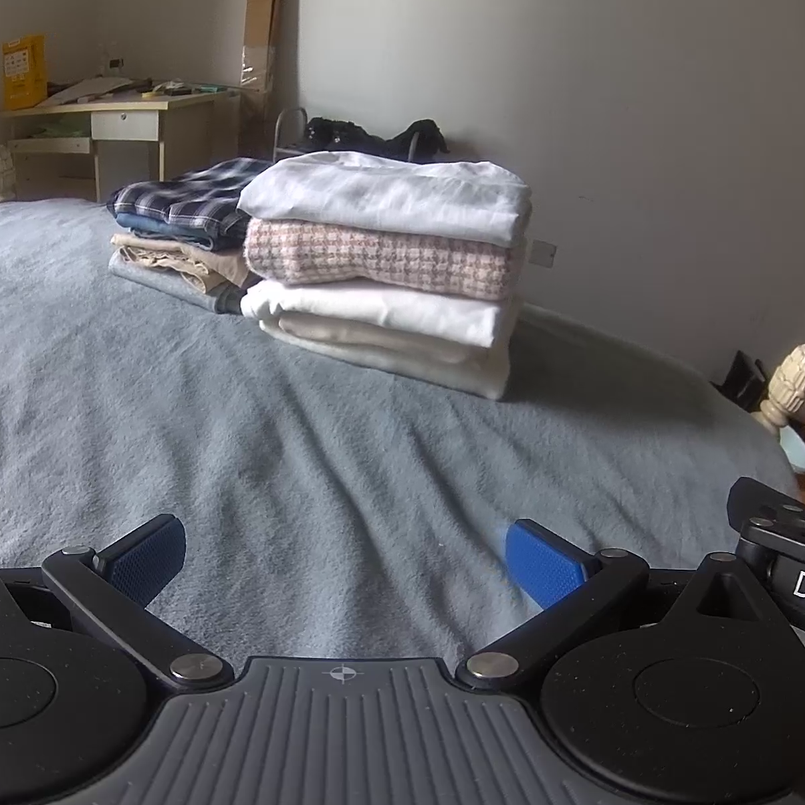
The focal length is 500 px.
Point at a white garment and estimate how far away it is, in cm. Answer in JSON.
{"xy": [467, 321], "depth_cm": 46.9}
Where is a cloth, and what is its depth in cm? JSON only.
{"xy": [289, 252], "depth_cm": 50.0}
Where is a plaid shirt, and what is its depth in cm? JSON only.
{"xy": [203, 197], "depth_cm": 60.2}
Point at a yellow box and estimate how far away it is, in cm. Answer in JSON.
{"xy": [21, 55], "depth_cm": 116.6}
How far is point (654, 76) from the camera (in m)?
1.152
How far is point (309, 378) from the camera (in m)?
0.547
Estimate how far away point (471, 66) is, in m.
1.351
